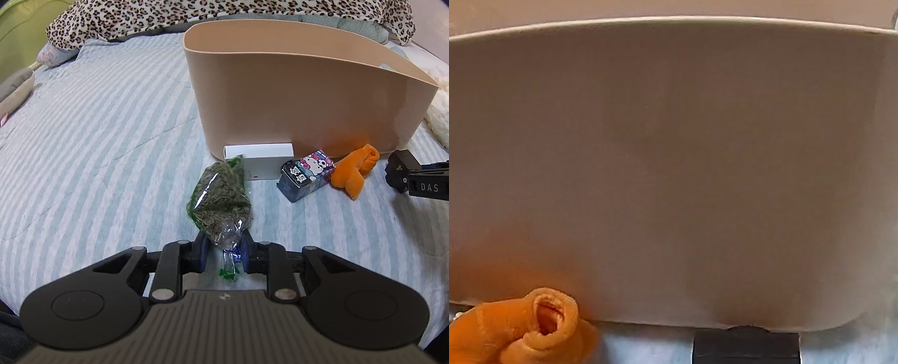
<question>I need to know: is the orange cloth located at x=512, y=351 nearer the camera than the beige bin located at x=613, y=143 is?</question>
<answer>Nope.</answer>
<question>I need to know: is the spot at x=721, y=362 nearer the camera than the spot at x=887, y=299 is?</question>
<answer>Yep.</answer>
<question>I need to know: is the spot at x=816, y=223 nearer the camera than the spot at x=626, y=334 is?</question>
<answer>Yep.</answer>
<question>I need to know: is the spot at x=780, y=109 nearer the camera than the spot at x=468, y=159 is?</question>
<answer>Yep.</answer>
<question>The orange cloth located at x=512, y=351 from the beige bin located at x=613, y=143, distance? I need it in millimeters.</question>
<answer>~76 millimetres.</answer>
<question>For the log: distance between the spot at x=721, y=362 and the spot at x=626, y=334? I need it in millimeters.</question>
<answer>~58 millimetres.</answer>
